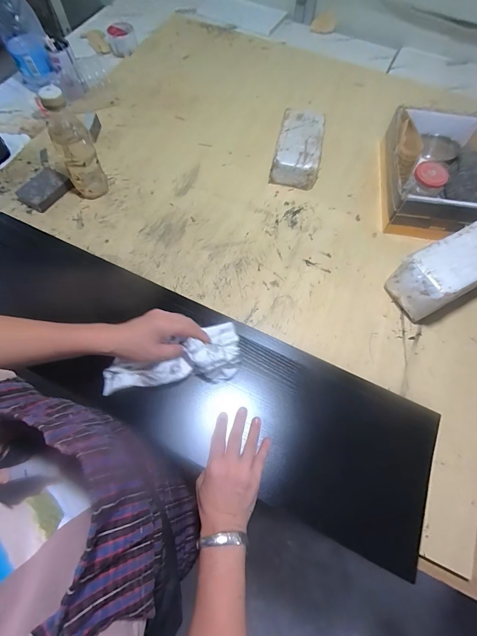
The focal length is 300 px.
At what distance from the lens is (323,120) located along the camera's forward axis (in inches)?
30.20

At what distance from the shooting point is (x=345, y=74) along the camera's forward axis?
905 millimetres

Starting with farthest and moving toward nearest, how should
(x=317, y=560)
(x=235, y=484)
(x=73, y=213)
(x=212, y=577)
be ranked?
(x=317, y=560), (x=73, y=213), (x=235, y=484), (x=212, y=577)

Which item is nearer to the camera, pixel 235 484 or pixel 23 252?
pixel 235 484

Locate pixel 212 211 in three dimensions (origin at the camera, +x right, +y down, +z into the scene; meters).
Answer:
(-0.061, -0.255, 0.721)

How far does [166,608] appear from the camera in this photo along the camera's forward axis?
0.432m

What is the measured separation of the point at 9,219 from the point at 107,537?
29.19 inches

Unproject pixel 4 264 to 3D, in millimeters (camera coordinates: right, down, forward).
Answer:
(-484, -111, 631)

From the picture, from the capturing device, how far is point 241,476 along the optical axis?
40.4 centimetres

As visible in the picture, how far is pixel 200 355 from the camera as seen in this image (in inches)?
18.49

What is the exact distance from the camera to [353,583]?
1114 mm

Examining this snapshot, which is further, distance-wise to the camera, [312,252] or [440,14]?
[440,14]

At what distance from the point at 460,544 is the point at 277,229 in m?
0.648

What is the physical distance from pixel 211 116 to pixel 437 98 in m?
0.652

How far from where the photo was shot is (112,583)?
0.212m

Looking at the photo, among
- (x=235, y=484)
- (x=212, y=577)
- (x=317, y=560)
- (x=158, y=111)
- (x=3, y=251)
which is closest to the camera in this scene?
(x=212, y=577)

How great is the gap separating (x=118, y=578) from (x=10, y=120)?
1.248 m

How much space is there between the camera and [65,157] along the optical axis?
661mm

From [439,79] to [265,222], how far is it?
95.5 centimetres

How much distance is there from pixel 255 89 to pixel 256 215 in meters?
0.468

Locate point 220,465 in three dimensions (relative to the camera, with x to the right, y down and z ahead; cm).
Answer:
(-2.3, 19.7, 40.5)

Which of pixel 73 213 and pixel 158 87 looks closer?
pixel 73 213

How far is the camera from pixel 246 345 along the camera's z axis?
0.515 m
